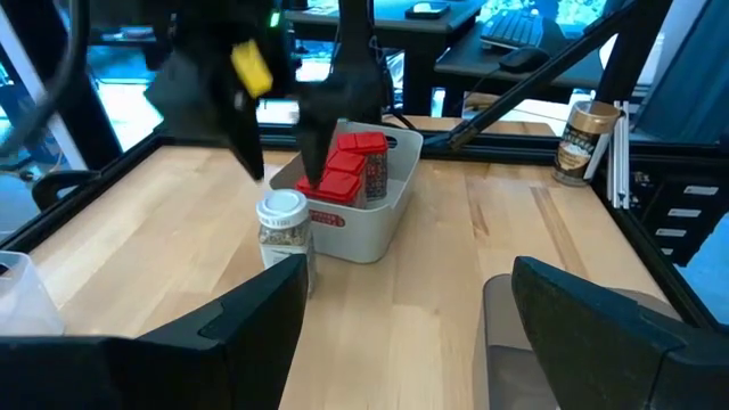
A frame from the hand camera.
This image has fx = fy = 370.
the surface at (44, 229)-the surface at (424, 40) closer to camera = surface at (44, 229)
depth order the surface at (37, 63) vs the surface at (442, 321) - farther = surface at (37, 63)
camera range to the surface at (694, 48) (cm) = 228
